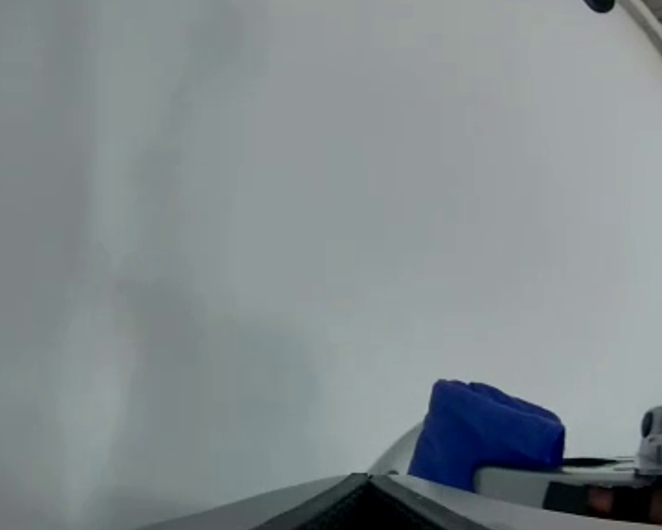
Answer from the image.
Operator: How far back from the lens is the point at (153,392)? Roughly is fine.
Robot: I'd estimate 45 cm.
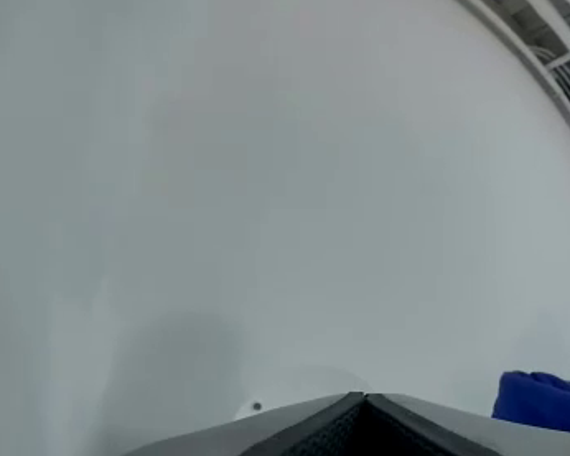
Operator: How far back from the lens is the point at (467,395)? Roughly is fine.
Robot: I'd estimate 79 cm.
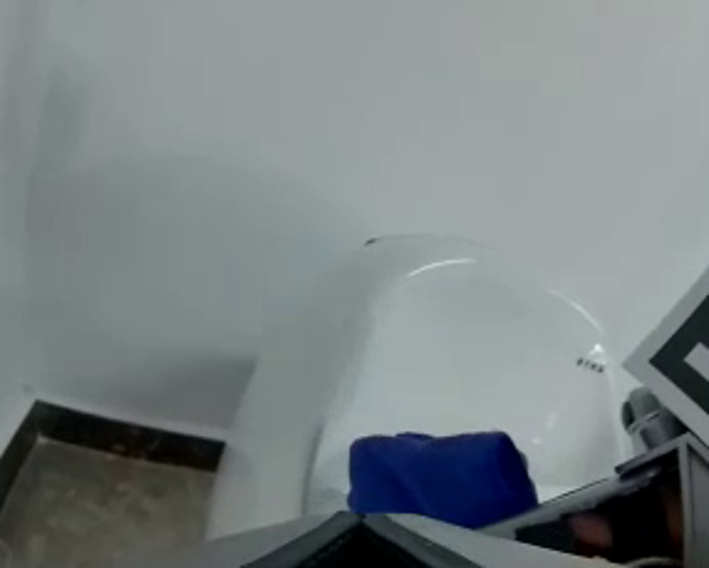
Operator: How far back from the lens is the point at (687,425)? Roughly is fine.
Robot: I'd estimate 9 cm.
